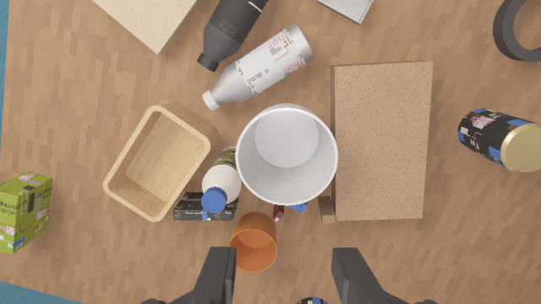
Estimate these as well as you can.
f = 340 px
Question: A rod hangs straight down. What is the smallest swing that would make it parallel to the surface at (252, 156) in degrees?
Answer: about 7°

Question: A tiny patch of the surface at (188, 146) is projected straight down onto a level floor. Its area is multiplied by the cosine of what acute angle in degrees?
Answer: about 0°

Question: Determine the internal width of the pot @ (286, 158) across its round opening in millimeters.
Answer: about 126 millimeters

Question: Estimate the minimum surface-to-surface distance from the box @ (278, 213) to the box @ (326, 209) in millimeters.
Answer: about 58 millimeters

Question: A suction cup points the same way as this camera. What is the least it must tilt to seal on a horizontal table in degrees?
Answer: about 16°

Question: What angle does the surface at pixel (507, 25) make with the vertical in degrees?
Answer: about 89°

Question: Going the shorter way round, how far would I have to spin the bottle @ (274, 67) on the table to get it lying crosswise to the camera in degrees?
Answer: about 32°

